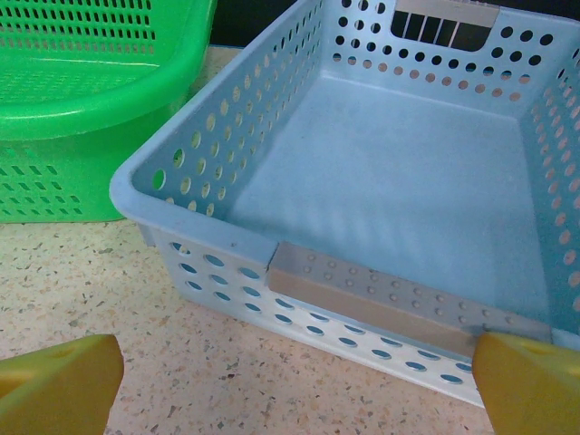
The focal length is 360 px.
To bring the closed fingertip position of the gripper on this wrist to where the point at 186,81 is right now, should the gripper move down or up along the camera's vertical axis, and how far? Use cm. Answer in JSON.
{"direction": "up", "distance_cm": 9.5}

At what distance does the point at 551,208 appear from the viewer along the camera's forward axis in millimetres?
223

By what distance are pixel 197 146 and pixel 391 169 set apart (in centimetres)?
15.3

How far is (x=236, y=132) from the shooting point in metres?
0.204

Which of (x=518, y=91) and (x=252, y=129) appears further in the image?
(x=518, y=91)

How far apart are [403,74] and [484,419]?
277 millimetres

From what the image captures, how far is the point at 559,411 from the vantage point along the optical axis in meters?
0.065

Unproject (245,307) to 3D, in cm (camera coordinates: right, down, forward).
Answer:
(-2.1, 3.9, 16.1)

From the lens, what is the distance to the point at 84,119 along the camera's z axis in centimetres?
12.8

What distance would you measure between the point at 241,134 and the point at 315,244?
0.260ft

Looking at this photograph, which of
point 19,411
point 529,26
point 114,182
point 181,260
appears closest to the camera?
point 19,411

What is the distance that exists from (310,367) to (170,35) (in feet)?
0.986

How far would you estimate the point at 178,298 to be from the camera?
7.30 inches

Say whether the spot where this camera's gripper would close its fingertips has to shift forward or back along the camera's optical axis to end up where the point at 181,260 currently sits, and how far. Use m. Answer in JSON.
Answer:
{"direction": "forward", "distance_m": 0.052}

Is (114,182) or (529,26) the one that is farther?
(529,26)

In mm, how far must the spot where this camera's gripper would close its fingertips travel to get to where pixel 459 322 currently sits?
45

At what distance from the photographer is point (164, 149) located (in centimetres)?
13.9

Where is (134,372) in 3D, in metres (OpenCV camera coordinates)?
(-0.071, 0.069, 0.159)

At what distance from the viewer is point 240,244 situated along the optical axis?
0.354 ft

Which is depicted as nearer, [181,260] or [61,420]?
[61,420]

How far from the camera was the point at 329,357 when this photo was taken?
0.170 metres

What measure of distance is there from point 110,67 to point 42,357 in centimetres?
32.3

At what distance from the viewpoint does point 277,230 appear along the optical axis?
21.6 cm

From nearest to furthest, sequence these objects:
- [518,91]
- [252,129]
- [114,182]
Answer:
[114,182] → [252,129] → [518,91]

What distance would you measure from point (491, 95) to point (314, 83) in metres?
0.158

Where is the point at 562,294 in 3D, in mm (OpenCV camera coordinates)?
(143, 38, 185)

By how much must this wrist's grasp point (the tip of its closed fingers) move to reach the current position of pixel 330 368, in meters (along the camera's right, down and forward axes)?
(0.017, 0.035, 0.074)
